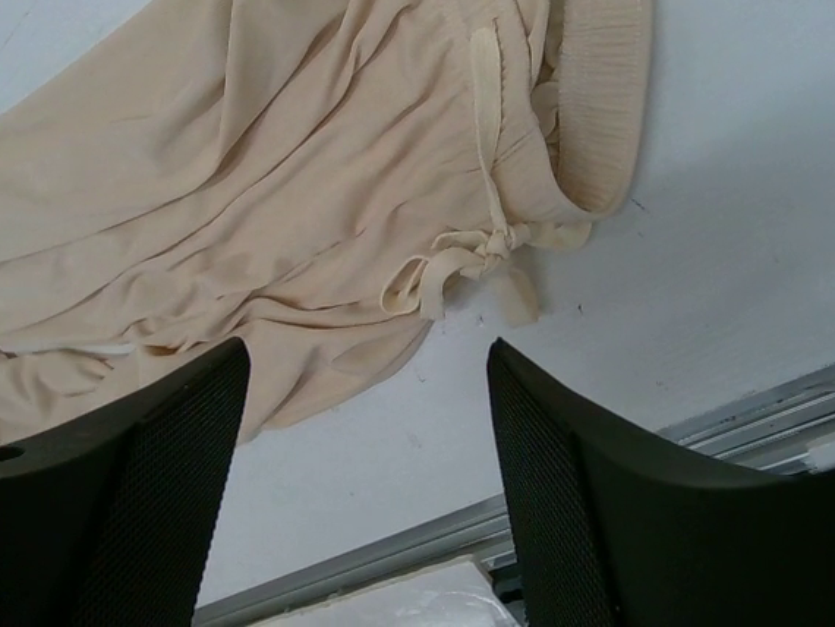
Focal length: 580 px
Horizontal direction for moving the cloth at (333, 128) to the tied drawstring at (469, 254)? (left/right)
[A] left [B] right
Answer: B
To be placed on the cloth at (333, 128), does the tied drawstring at (469, 254) have to go down or up in the frame?
[A] up [B] down
Answer: A
